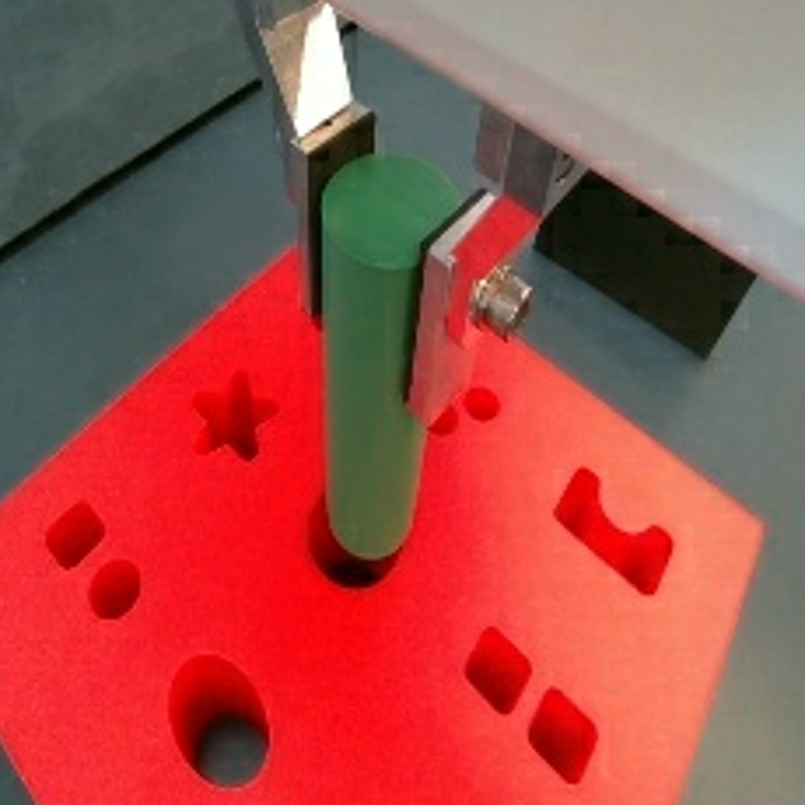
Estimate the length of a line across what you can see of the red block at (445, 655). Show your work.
Real size ≈ 25.1 cm
Edges: (1, 508), (695, 739)
Apparent size = sqrt((695 - 1)^2 + (739 - 508)^2) = 731 px
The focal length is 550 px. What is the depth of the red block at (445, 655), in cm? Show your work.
Distance = focal length * real size / apparent size = 550 * 25.1 / 731 = 18.9 cm
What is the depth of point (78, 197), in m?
0.373
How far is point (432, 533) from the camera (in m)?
0.207
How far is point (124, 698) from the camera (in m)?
0.175
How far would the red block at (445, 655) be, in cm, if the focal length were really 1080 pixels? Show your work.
Distance = focal length * real size / apparent size = 1080 * 25.1 / 731 = 37.1 cm
